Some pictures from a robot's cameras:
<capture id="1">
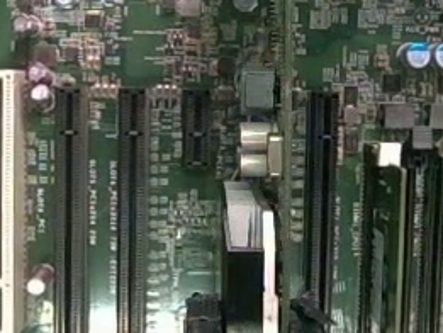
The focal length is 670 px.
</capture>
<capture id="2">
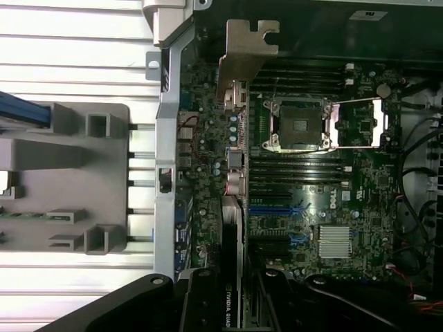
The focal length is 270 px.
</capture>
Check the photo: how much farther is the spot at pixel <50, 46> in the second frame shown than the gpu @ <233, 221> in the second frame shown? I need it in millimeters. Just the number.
232
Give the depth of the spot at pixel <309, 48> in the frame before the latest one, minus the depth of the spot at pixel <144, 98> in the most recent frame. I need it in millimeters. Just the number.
-163
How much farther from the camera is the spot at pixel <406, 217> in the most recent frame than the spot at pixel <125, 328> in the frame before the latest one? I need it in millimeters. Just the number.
155
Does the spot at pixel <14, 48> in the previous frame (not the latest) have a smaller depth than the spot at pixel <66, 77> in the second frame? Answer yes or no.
yes
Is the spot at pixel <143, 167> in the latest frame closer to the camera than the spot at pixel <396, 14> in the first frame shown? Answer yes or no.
no
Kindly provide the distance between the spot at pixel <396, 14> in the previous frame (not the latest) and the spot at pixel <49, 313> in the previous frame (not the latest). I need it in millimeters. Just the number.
151
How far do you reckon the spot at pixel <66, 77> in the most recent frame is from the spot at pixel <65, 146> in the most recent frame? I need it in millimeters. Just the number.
112
